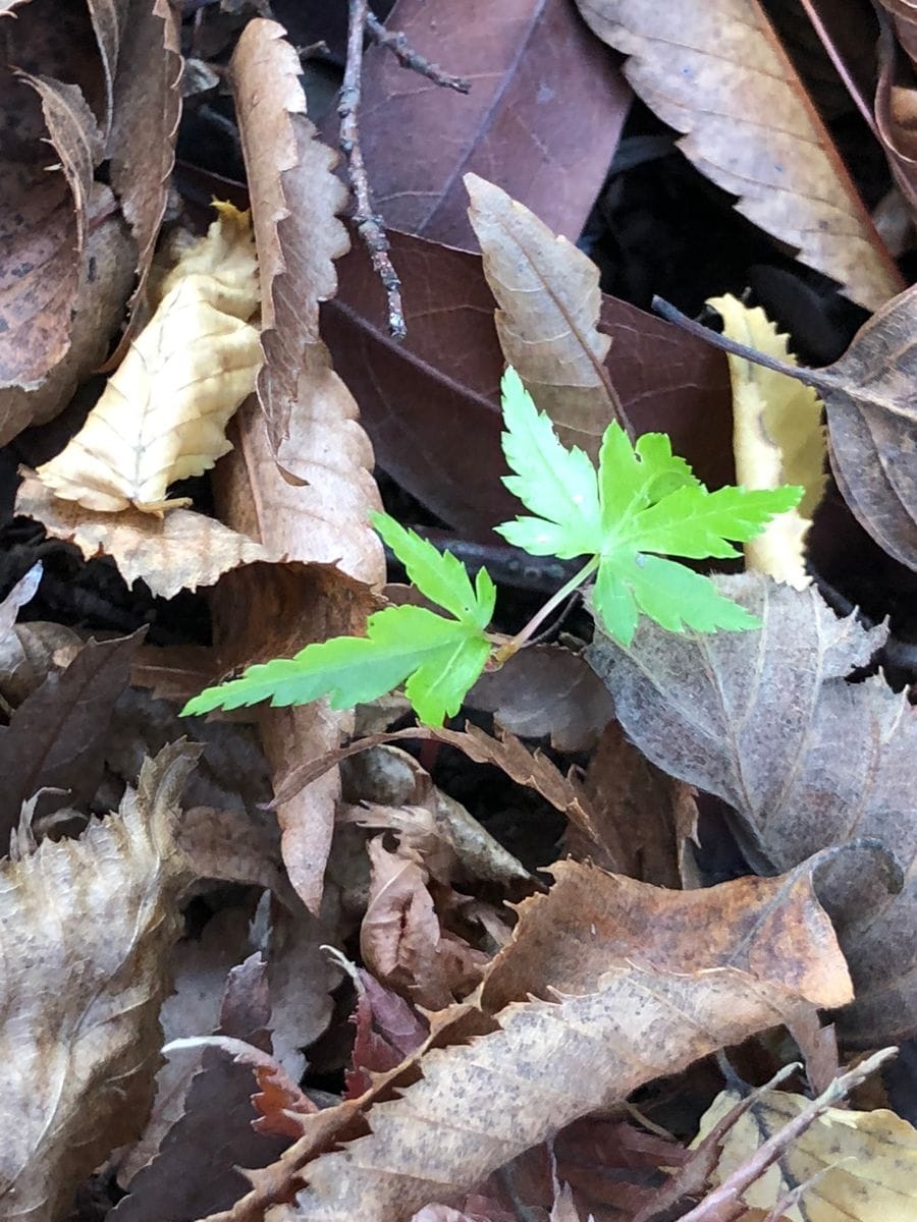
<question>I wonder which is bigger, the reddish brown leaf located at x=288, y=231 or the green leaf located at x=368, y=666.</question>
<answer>The reddish brown leaf</answer>
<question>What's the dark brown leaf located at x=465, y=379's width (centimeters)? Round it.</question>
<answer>4 centimetres</answer>
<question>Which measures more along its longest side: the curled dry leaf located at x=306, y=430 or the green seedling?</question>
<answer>The curled dry leaf</answer>
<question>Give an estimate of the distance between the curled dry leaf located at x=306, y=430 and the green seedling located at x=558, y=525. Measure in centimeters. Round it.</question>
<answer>4 centimetres</answer>
